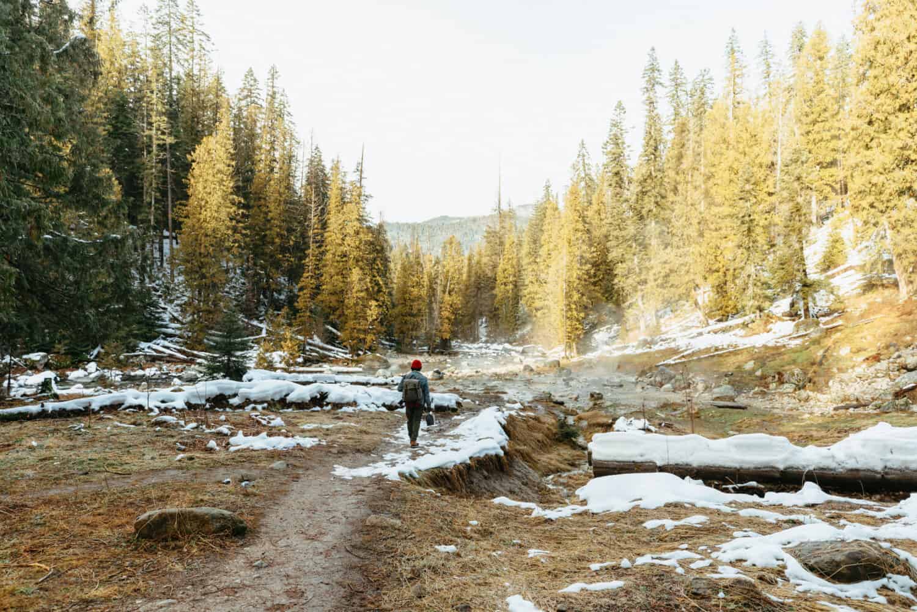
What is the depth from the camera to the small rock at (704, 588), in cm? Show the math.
Edges: (687, 587), (717, 587)
Physical size parallel to the image plane ≈ 19.9 cm
Size in the image = 717 - 687 = 30 px
Focal length ≈ 440 px
Depth = focal length * physical size / size in the image = 440 * 19.9 / 30 = 291.9 cm
